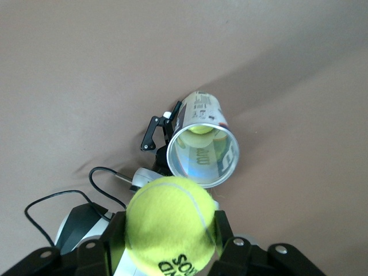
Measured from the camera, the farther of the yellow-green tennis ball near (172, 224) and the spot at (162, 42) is the spot at (162, 42).
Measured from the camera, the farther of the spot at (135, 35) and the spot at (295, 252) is the spot at (135, 35).
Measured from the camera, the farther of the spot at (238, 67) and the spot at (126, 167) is the spot at (126, 167).
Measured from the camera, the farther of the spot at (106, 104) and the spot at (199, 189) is the spot at (106, 104).
